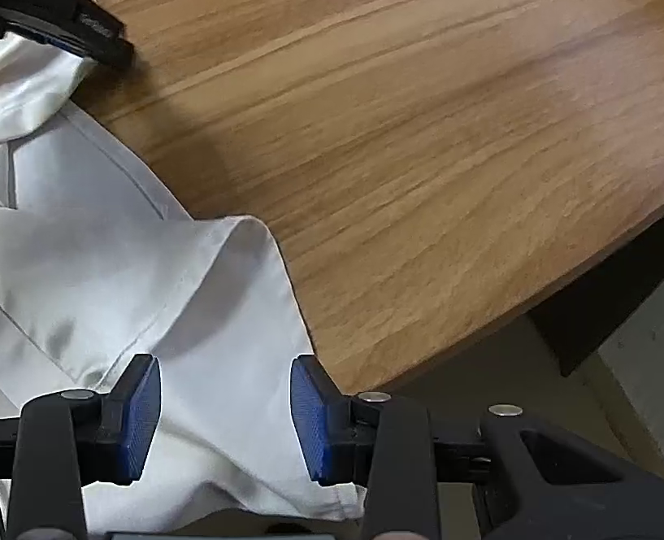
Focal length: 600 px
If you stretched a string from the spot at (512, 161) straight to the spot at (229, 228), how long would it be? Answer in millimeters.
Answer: 145 millimetres
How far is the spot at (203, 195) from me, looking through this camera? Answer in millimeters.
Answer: 295 millimetres
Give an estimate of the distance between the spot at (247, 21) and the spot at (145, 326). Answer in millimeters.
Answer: 210 millimetres
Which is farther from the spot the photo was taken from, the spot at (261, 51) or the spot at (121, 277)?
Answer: the spot at (261, 51)
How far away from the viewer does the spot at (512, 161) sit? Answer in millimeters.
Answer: 296 millimetres
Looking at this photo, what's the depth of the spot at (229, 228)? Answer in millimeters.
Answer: 276 millimetres
